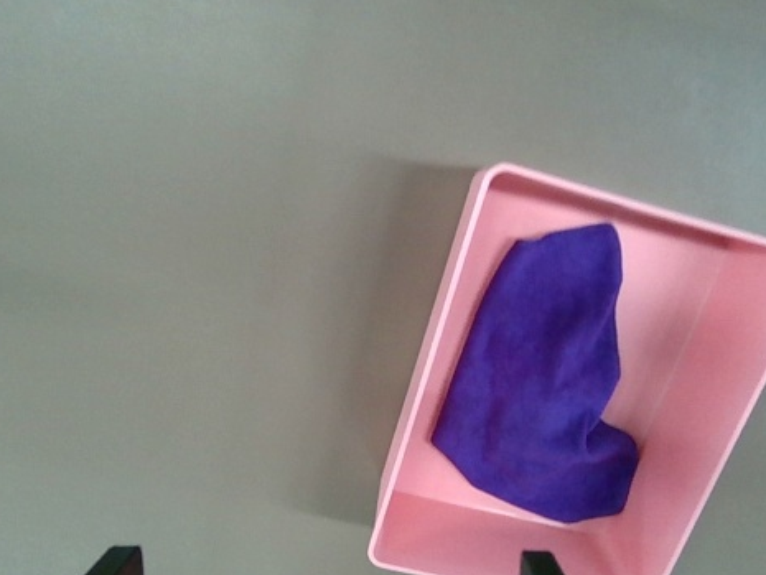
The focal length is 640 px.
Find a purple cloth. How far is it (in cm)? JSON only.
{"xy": [521, 429], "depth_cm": 54.3}
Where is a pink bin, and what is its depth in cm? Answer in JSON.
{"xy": [712, 297], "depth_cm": 52.8}
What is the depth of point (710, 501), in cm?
59.9
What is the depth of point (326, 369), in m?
0.552
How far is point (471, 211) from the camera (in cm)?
42.3
